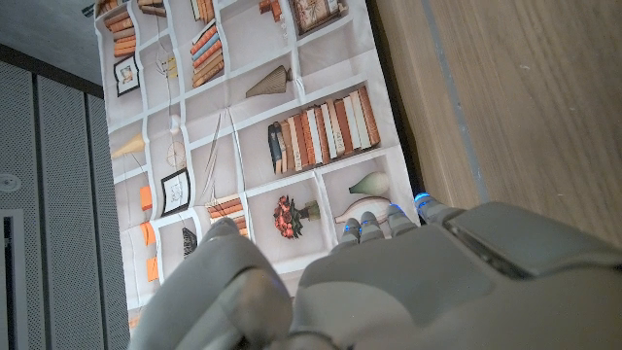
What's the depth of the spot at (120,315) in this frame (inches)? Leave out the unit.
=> 44.7
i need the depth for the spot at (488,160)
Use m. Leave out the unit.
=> 0.212
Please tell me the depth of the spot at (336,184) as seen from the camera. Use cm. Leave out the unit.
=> 48.5
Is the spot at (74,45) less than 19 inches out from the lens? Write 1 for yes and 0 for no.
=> 0
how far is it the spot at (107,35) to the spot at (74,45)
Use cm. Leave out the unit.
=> 60.8
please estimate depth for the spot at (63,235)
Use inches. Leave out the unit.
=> 40.5
